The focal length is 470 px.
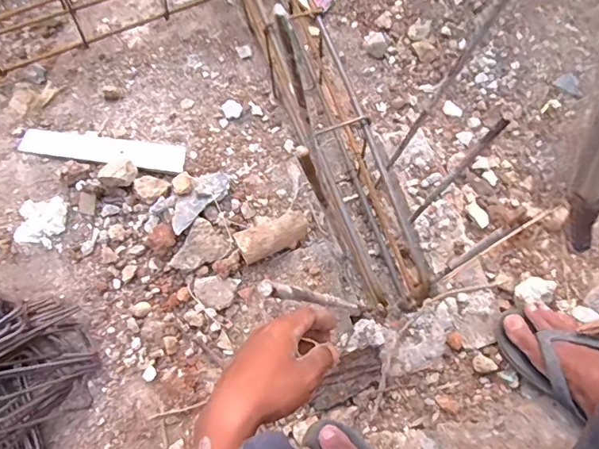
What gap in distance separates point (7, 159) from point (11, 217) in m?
0.099

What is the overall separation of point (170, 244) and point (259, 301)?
157 millimetres

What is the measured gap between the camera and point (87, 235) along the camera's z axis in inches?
27.00

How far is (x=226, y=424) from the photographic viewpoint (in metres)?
0.364

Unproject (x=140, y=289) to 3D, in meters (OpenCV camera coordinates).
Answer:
(-0.235, 0.096, 0.683)

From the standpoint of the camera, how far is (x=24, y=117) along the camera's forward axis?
0.764 metres

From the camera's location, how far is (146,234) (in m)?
0.691

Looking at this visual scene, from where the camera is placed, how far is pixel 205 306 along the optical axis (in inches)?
26.98

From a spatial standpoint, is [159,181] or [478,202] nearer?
[159,181]

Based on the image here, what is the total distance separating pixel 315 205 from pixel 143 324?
330 millimetres

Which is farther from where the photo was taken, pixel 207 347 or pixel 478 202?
pixel 478 202

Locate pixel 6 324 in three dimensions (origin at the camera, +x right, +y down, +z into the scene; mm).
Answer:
(-367, 125, 568)

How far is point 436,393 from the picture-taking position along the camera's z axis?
684 millimetres

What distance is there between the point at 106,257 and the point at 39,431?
0.242m

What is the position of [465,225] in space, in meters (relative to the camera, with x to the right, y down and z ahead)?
(0.260, 0.002, 0.764)

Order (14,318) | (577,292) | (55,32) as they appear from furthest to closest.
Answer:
(55,32)
(577,292)
(14,318)

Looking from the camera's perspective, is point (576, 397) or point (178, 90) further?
point (178, 90)

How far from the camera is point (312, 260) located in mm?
722

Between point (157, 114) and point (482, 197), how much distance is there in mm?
558

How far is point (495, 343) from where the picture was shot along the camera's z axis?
70.1cm

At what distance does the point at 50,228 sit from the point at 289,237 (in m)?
0.359

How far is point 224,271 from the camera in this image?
67.9 centimetres

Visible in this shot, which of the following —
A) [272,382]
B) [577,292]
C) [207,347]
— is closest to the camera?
[272,382]
